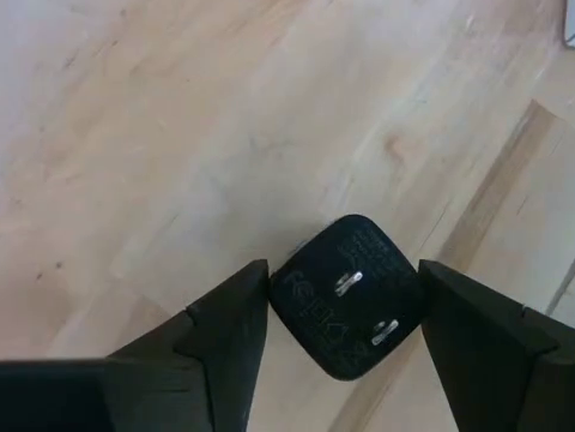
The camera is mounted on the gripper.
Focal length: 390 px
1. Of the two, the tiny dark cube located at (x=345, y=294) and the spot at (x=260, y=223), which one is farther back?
the spot at (x=260, y=223)
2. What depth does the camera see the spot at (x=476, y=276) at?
about 13.2 cm
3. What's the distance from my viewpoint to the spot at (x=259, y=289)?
about 9.3 cm
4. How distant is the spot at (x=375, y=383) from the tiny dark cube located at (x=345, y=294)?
about 5.0 cm
